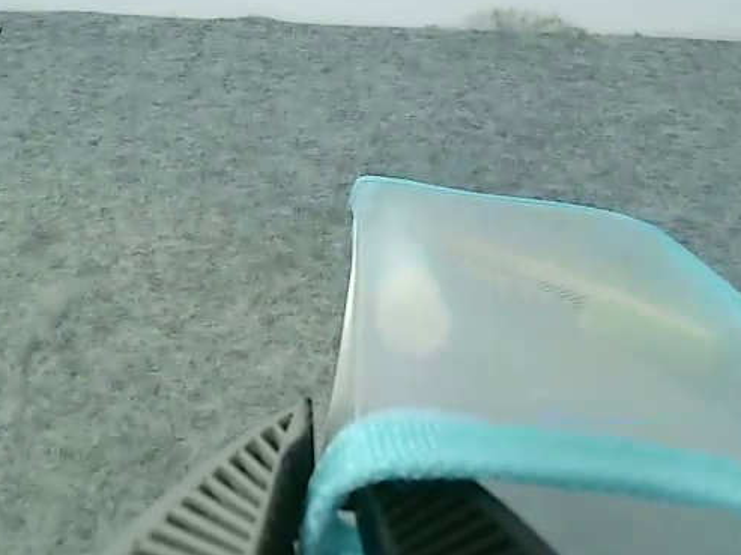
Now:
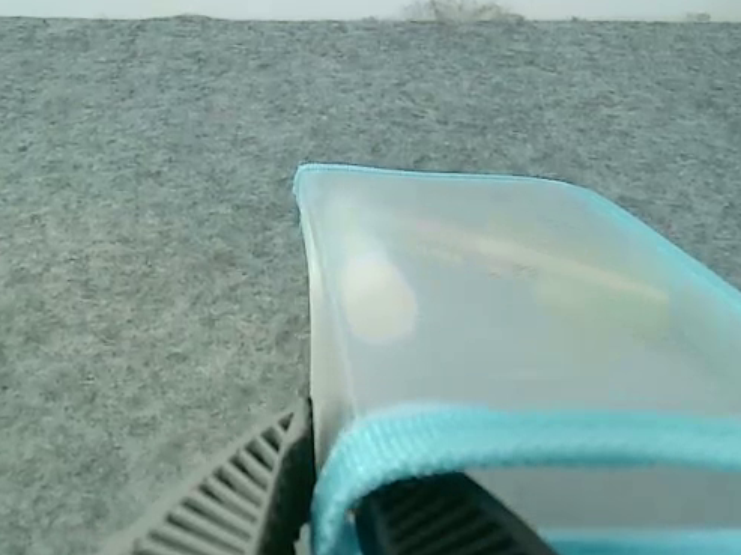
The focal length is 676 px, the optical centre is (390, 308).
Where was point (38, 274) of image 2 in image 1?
[107, 266]
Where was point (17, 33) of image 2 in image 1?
[89, 29]
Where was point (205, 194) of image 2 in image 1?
[267, 195]
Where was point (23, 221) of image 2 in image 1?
[93, 214]
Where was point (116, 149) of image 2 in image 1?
[182, 147]
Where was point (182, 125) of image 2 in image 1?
[246, 126]
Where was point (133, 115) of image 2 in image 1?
[199, 113]
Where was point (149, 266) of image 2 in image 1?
[212, 264]
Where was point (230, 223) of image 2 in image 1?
[291, 225]
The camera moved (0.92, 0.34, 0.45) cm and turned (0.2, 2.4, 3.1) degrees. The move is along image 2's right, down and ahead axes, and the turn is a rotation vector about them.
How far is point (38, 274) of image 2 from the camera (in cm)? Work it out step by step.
In image 1: (107, 266)
Lens distortion: small
Without the rotation = (107, 266) rotated by (-0.2, -2.4, -3.1) degrees = (71, 284)
Disparity in x = 71 - 38 = 33 px
Pixels from centre = 71 - 390 = -319 px
Depth = (focal length · move right - pixels from centre · move ahead) / disparity = (676 · 0.92 - (-319) · 0.45) / 33 = (621.92 - (-143.55)) / 33 = 765.47 / 33 = 23.2 cm
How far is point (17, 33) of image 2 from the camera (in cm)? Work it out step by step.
In image 1: (89, 29)
Lens distortion: small
Without the rotation = (89, 29) rotated by (-0.2, -2.4, -3.1) degrees = (40, 44)
Disparity in x = 40 - 17 = 23 px
Pixels from centre = 40 - 390 = -350 px
Depth = (focal length · move right - pixels from centre · move ahead) / disparity = (676 · 0.92 - (-350) · 0.45) / 23 = (621.92 - (-157.5)) / 23 = 779.42 / 23 = 33.9 cm
